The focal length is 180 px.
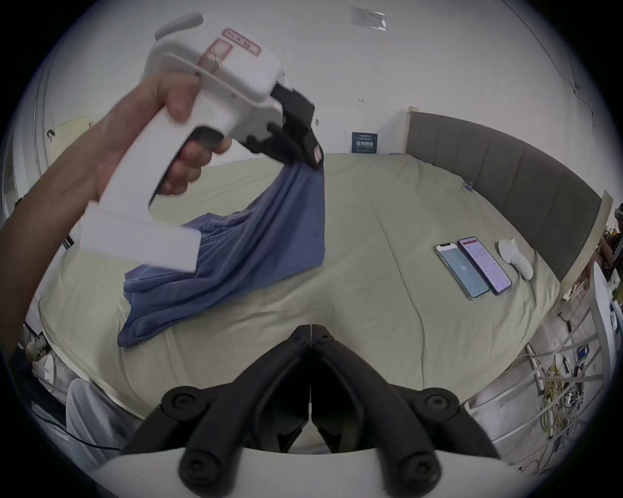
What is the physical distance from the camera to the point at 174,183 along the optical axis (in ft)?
0.361

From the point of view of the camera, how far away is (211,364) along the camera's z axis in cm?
18.7

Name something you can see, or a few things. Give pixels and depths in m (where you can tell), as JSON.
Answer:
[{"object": "olive-green bed", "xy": [370, 235], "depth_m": 0.372}, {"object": "grey headboard", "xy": [505, 169]}, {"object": "blue short-sleeved shirt", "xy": [256, 235]}]

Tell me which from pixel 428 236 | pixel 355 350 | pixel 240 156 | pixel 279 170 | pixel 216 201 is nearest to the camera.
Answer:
pixel 355 350

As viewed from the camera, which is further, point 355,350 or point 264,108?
point 355,350

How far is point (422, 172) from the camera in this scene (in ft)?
2.143

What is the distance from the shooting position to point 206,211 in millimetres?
465

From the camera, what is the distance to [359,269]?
305mm

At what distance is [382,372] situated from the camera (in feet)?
0.594

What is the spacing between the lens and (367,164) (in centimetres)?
73.2

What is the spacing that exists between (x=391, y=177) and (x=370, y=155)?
37.6 cm

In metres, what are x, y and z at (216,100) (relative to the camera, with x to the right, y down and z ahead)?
(-0.072, -0.114, 0.098)

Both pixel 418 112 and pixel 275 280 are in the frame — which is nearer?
pixel 275 280

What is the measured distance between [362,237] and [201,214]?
1.425 ft

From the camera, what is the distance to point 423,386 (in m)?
0.158

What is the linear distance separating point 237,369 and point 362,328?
17.2 cm

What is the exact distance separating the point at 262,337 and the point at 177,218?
0.460 meters

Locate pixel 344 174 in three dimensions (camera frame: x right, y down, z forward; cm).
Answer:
(12.2, -27.6, 63.4)
